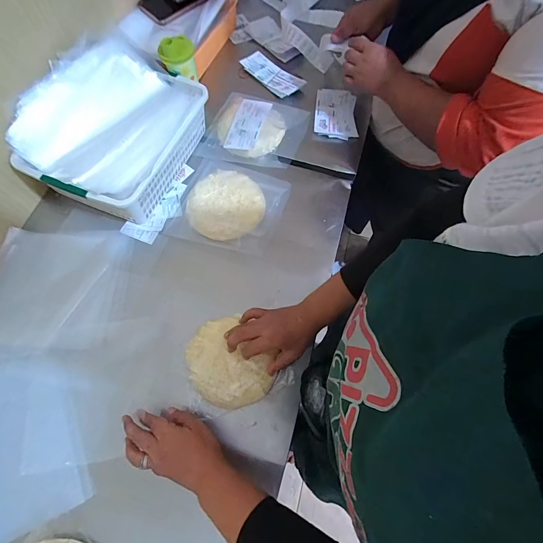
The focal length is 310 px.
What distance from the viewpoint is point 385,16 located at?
66.1 centimetres

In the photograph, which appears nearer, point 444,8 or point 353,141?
point 444,8

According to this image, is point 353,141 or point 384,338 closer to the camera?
point 384,338

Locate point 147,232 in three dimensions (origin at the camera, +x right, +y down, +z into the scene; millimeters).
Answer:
(-241, -75, 604)

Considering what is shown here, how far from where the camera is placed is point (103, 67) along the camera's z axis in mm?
616

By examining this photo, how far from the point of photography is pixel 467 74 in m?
0.54

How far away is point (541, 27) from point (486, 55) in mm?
99

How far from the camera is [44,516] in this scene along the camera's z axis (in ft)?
1.41

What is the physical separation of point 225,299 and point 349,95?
57.6 cm

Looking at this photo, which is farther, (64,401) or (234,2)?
(234,2)

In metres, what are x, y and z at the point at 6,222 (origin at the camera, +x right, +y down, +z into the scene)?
(-0.484, -0.090, 0.569)

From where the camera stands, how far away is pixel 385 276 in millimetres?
293

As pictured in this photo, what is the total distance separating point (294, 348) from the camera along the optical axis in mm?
460

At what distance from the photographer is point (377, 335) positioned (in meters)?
0.25

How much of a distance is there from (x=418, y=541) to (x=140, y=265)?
21.34 inches

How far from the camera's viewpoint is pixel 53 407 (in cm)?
48.6

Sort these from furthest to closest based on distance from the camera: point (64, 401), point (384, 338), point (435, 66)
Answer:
point (435, 66), point (64, 401), point (384, 338)

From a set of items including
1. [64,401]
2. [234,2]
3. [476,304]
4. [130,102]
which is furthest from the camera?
[234,2]

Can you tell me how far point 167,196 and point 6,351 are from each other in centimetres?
38.4

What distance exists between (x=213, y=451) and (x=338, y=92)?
0.78 m

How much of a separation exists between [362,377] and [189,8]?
943 mm

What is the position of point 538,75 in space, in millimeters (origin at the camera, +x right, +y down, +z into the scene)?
(360, -264, 420)

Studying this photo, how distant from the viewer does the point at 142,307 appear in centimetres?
53.9
